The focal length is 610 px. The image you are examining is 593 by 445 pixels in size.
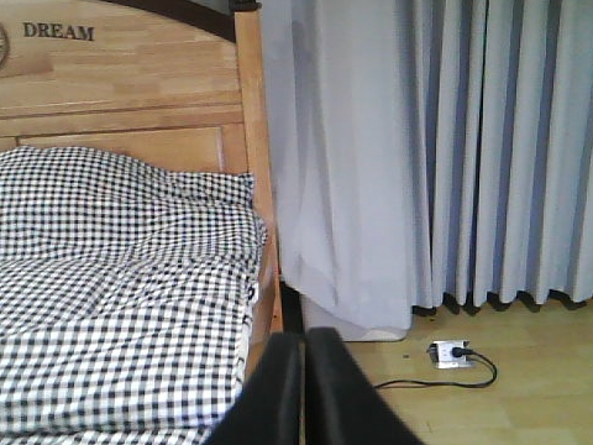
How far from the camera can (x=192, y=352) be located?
0.931 meters

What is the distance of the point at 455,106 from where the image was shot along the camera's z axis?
1890 millimetres

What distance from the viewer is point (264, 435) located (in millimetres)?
81

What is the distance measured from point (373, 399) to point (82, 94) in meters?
1.746

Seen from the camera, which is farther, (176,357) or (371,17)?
(371,17)

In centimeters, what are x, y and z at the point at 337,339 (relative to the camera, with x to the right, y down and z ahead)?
(0.8, 2.2, 11.4)

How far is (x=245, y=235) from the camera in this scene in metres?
1.484

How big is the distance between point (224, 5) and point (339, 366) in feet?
5.785

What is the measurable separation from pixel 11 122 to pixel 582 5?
1663mm

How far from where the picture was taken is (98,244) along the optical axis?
147.1 centimetres

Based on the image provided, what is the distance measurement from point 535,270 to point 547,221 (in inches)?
7.07

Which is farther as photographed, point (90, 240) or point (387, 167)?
point (387, 167)

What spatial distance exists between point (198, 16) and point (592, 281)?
4.957ft

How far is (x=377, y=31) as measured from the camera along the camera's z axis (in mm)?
1731

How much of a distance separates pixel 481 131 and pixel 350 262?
0.576 m

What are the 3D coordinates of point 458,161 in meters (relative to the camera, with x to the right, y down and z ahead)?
(0.519, -0.195, 1.953)

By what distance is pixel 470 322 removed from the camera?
2057mm

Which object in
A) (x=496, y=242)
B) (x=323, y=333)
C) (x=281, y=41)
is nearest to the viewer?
(x=323, y=333)

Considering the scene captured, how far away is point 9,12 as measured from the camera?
1631 mm

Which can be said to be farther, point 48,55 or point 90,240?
point 48,55

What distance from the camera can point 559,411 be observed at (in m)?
1.608

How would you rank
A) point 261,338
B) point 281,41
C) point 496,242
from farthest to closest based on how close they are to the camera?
point 496,242 → point 281,41 → point 261,338

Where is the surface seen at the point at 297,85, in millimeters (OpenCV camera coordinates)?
(3, -402, 1802)
